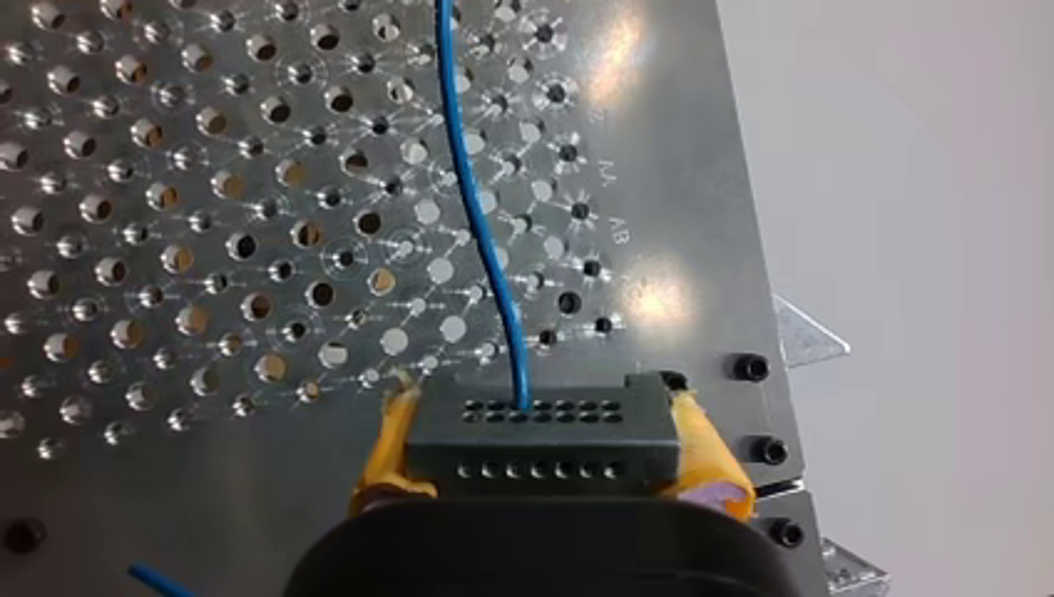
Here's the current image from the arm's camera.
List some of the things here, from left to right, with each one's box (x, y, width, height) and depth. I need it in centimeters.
black screw: [5, 517, 42, 38], 23.1 cm
black screw: [731, 353, 40, 30], 26.1 cm
black screw: [751, 435, 37, 30], 26.4 cm
black screw: [768, 517, 37, 33], 26.2 cm

